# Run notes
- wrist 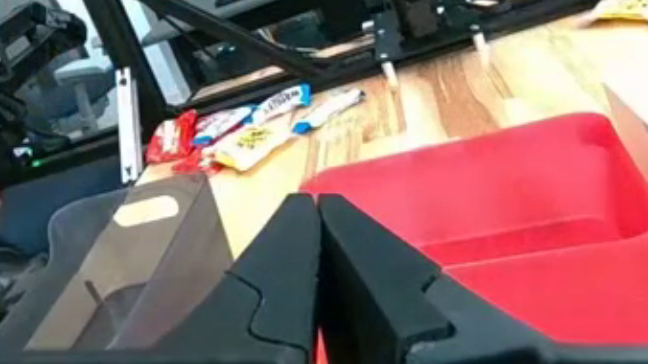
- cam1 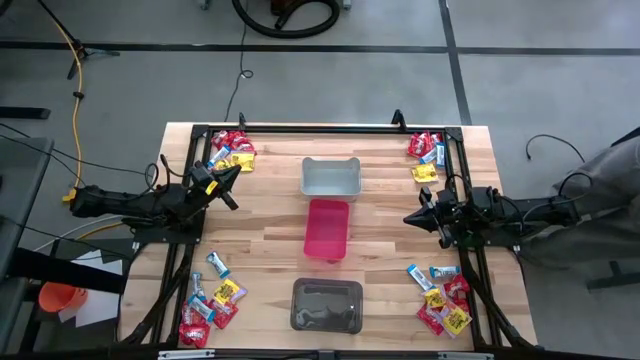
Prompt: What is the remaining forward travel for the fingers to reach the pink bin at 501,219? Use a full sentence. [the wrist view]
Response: The fingertips would draw even with the pink bin at 501,219 after a forward move of 24.6 cm.

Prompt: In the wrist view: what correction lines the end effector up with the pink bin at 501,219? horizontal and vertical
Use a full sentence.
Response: To aim the arm at the pink bin at 501,219, jog it 13.8 cm right and 14.4 cm down.

